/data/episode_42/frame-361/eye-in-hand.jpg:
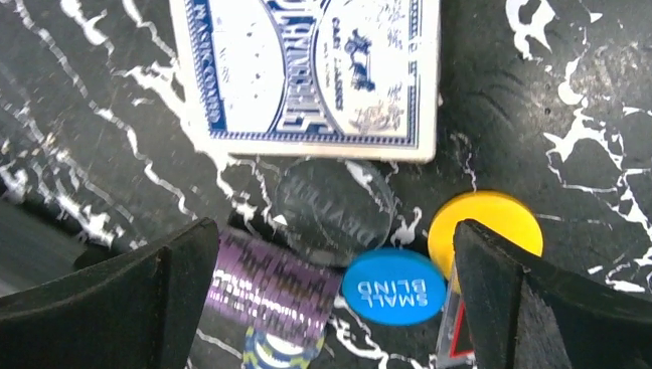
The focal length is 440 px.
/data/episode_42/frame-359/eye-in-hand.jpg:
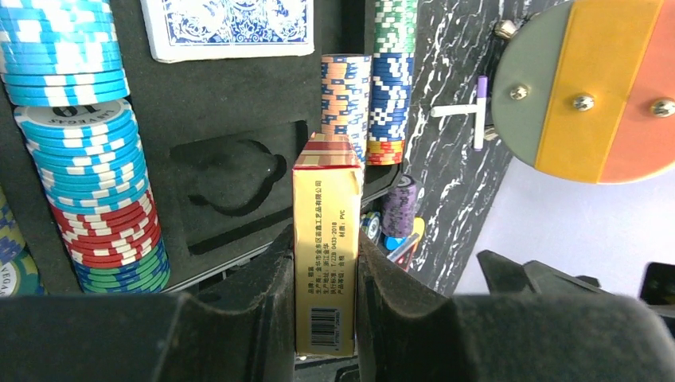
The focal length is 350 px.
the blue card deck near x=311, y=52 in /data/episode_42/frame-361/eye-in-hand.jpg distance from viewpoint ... 14 centimetres
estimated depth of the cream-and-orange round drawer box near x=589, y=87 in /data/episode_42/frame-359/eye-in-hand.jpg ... 42 centimetres
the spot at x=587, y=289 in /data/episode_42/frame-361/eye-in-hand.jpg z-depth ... 8 centimetres
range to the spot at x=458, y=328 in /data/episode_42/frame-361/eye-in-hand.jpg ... 20 centimetres
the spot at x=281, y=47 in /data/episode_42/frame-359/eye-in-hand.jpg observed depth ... 19 centimetres
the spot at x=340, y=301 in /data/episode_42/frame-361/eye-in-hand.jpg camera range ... 23 centimetres
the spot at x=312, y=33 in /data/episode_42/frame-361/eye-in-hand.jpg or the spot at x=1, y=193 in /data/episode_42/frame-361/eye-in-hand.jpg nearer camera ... the spot at x=312, y=33 in /data/episode_42/frame-361/eye-in-hand.jpg
